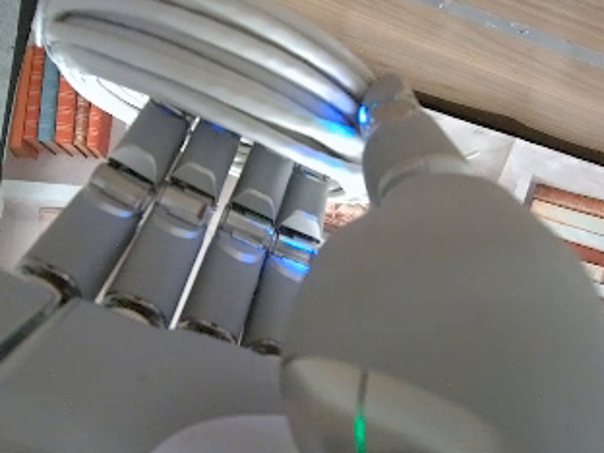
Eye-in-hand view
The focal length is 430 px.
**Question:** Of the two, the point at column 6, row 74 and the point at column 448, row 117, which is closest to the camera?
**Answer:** point at column 448, row 117

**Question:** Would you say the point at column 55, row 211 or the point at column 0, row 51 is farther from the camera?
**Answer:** point at column 0, row 51

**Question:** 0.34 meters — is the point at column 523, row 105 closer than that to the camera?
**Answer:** No.

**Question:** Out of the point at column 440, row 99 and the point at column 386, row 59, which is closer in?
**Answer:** point at column 386, row 59

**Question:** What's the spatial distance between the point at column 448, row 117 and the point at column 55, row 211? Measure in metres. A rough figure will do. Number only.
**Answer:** 0.47

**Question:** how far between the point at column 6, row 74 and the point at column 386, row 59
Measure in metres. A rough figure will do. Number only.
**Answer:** 0.60

